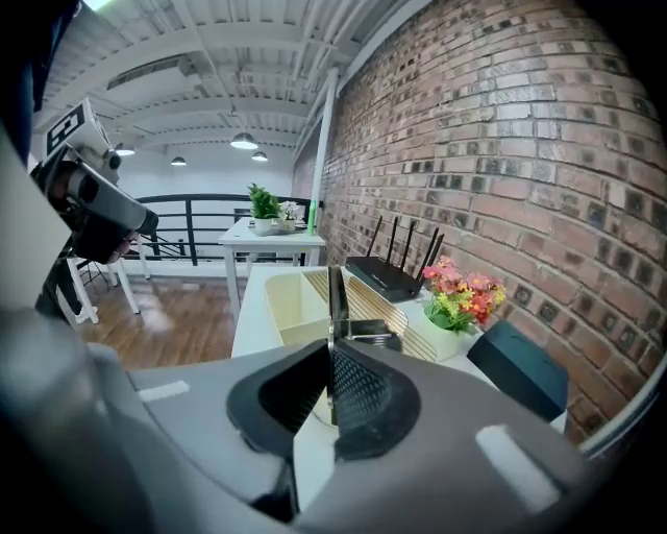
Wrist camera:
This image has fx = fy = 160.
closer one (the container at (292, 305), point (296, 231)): the container at (292, 305)
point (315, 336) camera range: 6.5 in
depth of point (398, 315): 6.6 in
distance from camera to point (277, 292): 9.2 in
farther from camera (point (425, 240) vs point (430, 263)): point (425, 240)
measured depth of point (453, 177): 15.9 in
